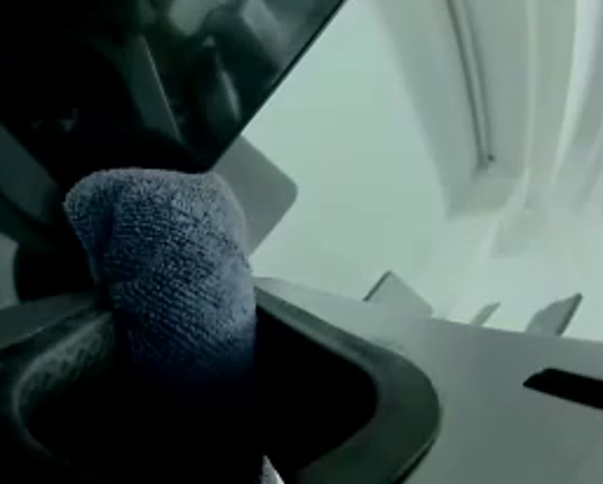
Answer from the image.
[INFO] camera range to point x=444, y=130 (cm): 133.4
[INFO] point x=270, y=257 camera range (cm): 96.1
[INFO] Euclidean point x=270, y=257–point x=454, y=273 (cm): 126.4
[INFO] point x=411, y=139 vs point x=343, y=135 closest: point x=343, y=135
